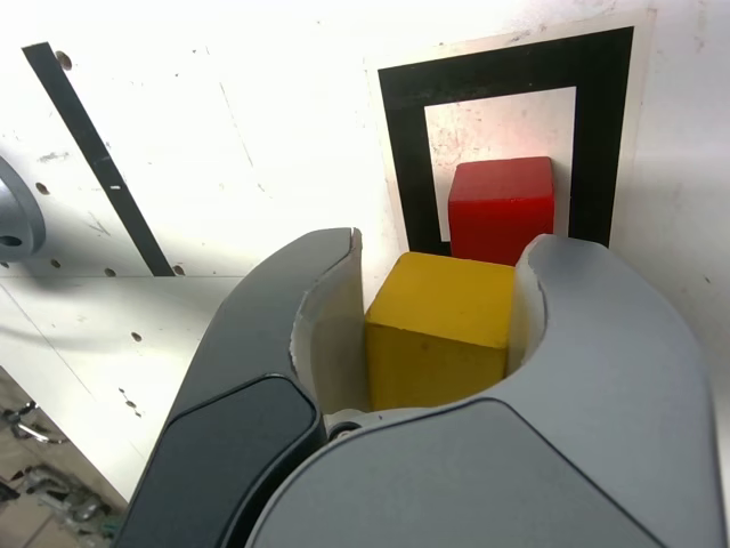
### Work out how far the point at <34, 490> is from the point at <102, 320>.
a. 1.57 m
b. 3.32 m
b

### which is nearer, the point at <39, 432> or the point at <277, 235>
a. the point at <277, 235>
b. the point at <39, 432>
a

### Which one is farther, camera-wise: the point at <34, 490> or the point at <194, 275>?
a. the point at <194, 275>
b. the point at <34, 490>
b

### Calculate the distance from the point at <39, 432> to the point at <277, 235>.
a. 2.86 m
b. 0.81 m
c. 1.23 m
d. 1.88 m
a

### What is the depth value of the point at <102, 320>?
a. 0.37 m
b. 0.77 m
a

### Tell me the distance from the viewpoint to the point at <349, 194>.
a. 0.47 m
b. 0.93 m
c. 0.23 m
c

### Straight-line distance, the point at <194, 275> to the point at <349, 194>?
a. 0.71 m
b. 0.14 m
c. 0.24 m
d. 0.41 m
b

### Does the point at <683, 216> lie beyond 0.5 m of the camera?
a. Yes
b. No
b

